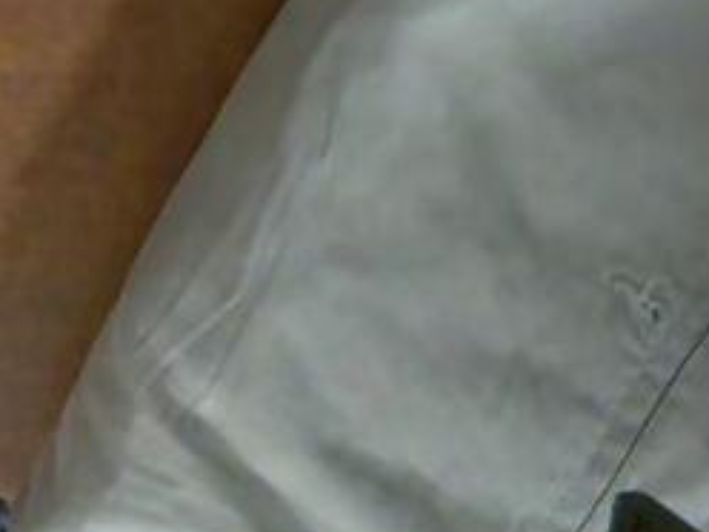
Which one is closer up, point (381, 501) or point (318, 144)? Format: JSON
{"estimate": "point (318, 144)"}
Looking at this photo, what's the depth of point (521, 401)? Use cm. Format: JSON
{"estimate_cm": 27.6}
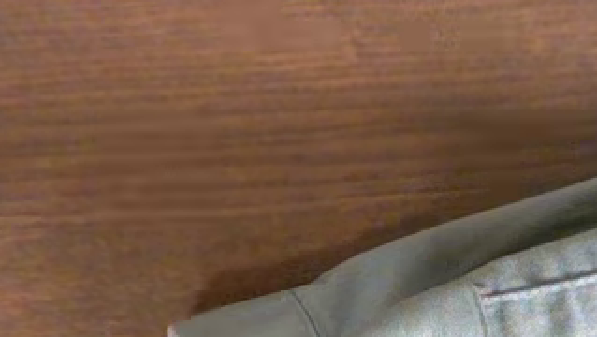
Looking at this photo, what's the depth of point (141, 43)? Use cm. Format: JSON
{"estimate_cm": 22.6}
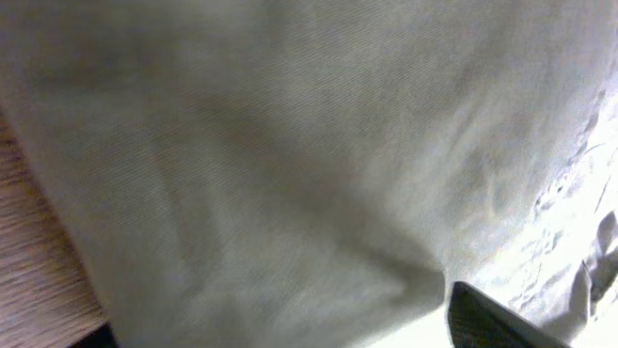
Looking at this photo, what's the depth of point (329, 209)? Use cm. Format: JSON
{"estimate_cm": 11.4}
